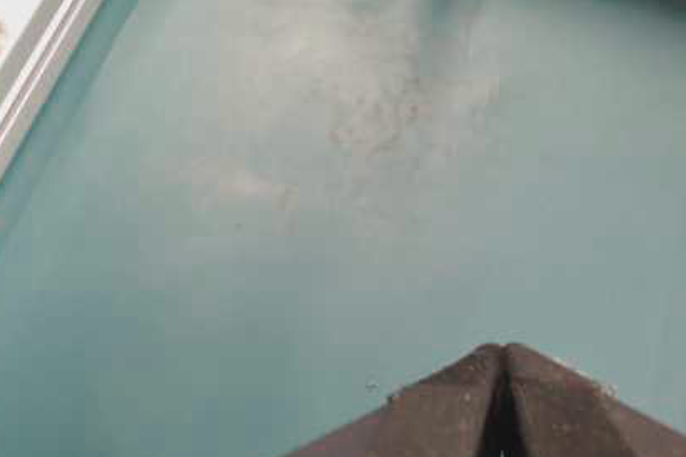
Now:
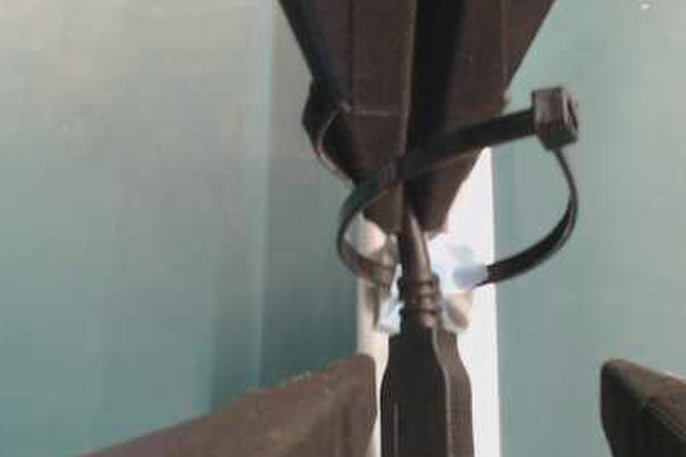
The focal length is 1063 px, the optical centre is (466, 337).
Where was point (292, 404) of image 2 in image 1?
on the gripper
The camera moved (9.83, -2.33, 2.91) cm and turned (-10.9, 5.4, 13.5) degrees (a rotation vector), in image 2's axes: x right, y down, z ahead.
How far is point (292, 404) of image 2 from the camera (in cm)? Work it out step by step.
In image 1: it moves with the camera, so can't triangulate
Depth ≈ 12.1 cm
